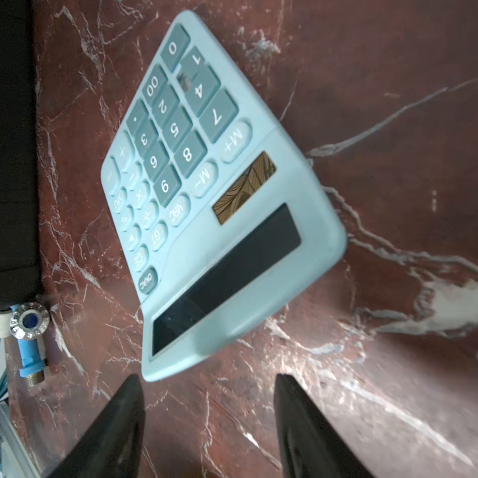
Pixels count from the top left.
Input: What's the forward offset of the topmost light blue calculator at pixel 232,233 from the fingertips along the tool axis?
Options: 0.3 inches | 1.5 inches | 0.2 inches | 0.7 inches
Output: 1.5 inches
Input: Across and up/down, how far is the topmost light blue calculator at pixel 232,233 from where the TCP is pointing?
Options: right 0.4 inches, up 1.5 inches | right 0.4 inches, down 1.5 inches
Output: right 0.4 inches, up 1.5 inches
